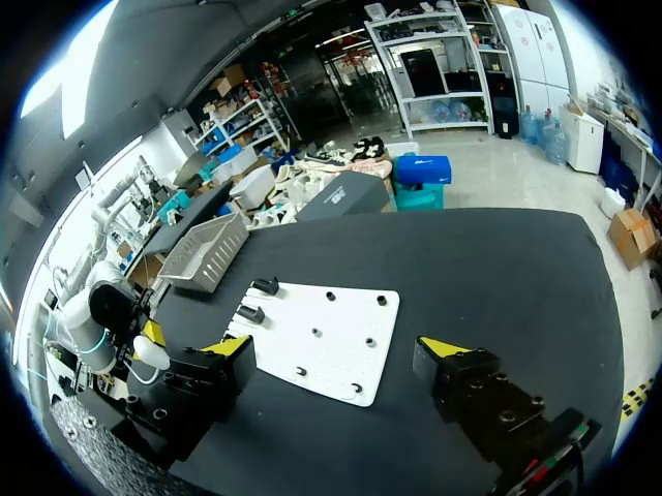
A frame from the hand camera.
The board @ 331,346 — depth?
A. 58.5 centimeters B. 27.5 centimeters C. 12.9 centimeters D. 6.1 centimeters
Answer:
B.
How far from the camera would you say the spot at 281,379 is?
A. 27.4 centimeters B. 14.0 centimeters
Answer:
A.
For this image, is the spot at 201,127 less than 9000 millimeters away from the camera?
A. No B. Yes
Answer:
B.
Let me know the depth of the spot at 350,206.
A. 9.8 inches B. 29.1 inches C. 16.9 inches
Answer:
B.
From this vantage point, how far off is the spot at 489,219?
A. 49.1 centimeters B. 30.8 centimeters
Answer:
B.
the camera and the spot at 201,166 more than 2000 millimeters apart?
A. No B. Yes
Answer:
B.
